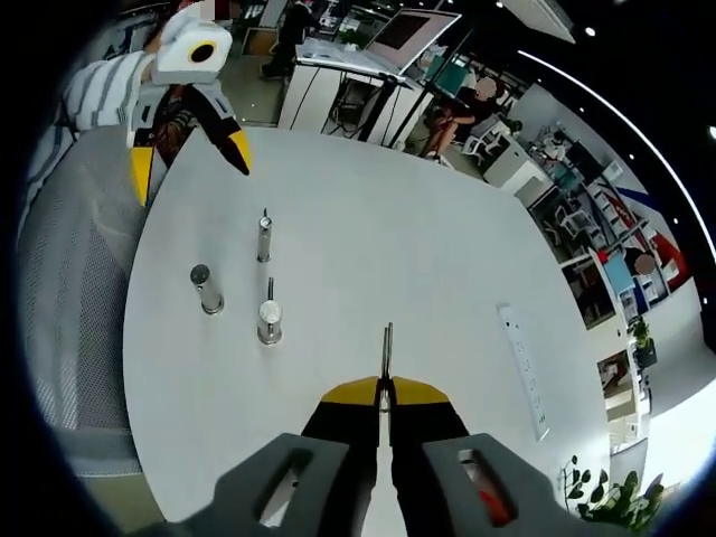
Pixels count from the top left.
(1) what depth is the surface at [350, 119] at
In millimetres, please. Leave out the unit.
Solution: 2209
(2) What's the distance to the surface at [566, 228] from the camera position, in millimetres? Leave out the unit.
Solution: 3265
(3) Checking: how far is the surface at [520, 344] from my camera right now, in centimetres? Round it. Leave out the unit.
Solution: 38
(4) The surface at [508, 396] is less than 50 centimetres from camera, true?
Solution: yes
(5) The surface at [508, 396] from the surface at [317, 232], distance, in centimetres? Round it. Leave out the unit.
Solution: 40
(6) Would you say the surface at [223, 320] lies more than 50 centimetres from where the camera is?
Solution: no
